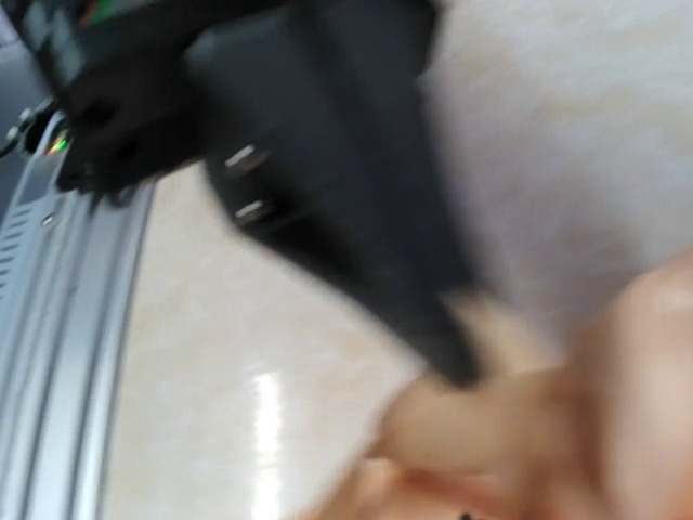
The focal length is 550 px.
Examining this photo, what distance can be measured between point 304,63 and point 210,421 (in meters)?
0.20

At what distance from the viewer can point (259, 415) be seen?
0.25 meters

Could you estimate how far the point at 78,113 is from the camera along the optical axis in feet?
0.32

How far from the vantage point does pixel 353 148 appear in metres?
0.10

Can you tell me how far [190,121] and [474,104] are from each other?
0.25 m

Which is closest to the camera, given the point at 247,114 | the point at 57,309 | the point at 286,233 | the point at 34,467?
the point at 247,114

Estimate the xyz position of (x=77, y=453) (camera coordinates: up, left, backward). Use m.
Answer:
(-0.098, 0.134, -0.256)

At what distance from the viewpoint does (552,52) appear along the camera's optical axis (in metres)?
0.34

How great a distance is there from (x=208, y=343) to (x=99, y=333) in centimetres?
7.3

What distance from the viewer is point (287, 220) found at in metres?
0.14

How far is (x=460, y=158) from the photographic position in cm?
30.7

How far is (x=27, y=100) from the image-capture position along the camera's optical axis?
481 mm

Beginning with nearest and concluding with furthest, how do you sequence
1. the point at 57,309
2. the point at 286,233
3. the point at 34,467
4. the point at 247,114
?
the point at 247,114
the point at 286,233
the point at 34,467
the point at 57,309

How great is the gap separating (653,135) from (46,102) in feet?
1.63

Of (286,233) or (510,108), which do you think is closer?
(286,233)

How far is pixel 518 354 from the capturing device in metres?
0.11

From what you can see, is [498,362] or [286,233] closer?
[498,362]

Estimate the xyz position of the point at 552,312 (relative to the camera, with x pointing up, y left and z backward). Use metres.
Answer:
(-0.024, -0.096, -0.240)

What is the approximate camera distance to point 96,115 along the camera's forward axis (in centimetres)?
9.8

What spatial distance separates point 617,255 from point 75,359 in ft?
0.95

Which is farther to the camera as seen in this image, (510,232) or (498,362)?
(510,232)

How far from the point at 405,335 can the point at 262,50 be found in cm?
6.0

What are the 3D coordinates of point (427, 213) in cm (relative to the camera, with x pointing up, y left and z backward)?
(0.8, -1.6, -9.9)
